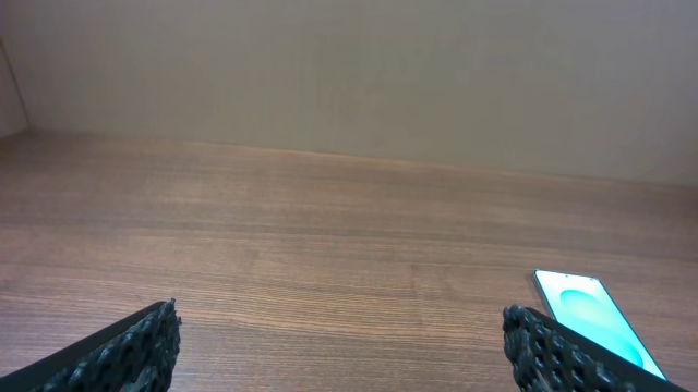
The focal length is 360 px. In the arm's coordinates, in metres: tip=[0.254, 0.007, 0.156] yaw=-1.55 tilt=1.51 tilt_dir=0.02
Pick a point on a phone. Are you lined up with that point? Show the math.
Phone: pixel (582, 306)
Spot straight below the gripper: below the picture
Error right in the picture ≈ 0.244 m
Error up in the picture ≈ 0.178 m
Picture right, in the arm's axes = (cos(yaw), sin(yaw)) = (cos(-1.55), sin(-1.55)) = (0.021, -1.000)
Picture up, in the arm's axes = (-sin(yaw), cos(yaw)) = (1.000, 0.021)
Move = error right * picture right + error up * picture up = 0.244 * (0.021, -1.000) + 0.178 * (1.000, 0.021) = (0.183, -0.240) m
Target = tip + move = (0.254, 0.007) + (0.183, -0.240) = (0.437, -0.233) m
Length of the move = sqrt(0.183^2 + (-0.240)^2) = 0.302 m
Lined up (within 0.02 m)? 0.302 >= 0.02, so no
